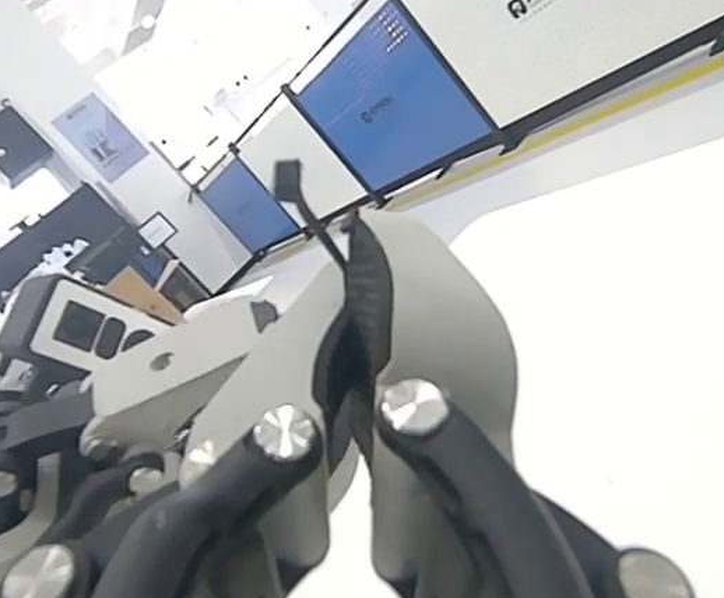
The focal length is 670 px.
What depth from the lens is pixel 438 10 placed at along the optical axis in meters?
2.98

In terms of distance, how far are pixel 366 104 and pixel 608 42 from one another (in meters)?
1.52

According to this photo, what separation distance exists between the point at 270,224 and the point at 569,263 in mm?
4933

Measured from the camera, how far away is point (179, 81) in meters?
6.55

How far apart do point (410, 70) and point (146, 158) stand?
299.9 centimetres

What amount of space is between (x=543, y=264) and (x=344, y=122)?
3.63 m

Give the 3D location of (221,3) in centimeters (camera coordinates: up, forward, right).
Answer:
(317.5, 650.9, -144.6)

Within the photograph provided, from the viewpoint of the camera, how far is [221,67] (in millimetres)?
6648

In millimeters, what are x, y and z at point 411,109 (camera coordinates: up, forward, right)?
(1096, 3530, 311)

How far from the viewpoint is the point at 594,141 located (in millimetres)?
2510

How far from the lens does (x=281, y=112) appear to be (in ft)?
13.95

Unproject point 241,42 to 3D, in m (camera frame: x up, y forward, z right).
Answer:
(2.815, 6.669, -1.260)

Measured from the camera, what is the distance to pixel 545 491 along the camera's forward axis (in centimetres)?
31.9

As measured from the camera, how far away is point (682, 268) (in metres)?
0.38

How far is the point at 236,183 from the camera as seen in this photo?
5.18 meters

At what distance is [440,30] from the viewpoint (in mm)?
3044
